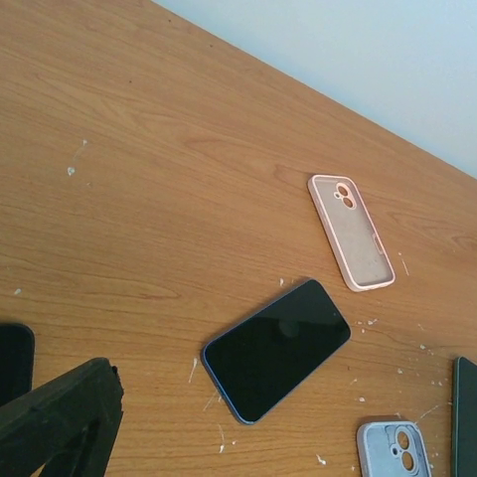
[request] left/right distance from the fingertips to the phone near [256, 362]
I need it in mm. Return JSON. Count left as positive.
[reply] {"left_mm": 36}
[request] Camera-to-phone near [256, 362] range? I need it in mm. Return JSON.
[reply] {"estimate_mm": 319}
